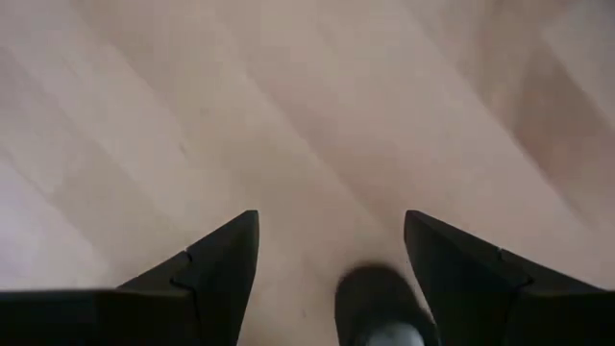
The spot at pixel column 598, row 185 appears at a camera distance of 7.1 inches.
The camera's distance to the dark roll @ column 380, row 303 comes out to 6.0 inches.
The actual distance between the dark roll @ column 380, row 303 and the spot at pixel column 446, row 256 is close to 3.2 inches.
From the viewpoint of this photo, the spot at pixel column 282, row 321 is 7.1 inches away.
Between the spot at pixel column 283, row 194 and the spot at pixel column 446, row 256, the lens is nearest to the spot at pixel column 446, row 256.
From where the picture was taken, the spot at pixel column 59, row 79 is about 7.0 inches away.
